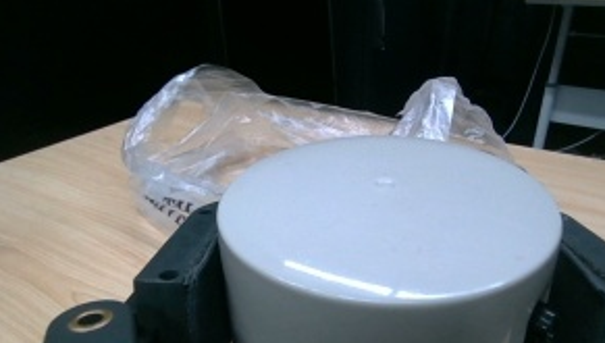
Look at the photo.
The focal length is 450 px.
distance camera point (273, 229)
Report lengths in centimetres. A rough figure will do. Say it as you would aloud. Six centimetres.
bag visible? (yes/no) Yes.
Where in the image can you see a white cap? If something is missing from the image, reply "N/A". (385, 262)
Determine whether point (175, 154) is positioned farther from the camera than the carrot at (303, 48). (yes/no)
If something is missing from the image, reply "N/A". N/A
